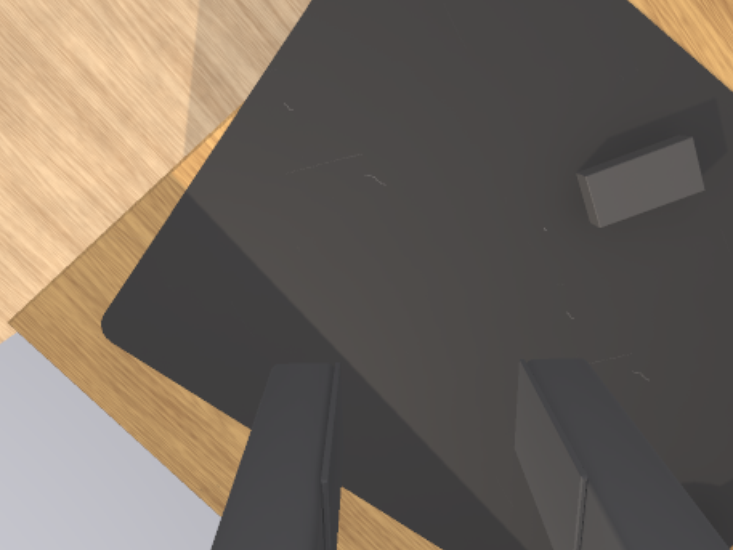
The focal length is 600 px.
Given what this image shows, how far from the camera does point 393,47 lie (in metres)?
0.343

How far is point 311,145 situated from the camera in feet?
1.179

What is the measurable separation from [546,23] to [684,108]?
0.099m

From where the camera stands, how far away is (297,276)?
0.384m

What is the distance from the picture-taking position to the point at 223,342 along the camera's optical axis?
1.301 feet

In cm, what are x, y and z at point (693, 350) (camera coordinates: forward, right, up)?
(39.9, 21.8, -5.0)

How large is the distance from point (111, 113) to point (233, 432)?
88.3 cm

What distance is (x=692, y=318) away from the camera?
15.46 inches

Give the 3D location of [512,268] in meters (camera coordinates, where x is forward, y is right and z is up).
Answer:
(0.382, 0.093, 0.004)

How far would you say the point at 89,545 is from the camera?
0.515 meters

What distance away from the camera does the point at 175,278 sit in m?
0.384

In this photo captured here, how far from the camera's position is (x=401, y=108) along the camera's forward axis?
35.3cm

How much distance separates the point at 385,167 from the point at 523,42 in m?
0.107

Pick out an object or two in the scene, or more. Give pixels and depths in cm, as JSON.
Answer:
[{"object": "block", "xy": [640, 180], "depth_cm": 34.9}]
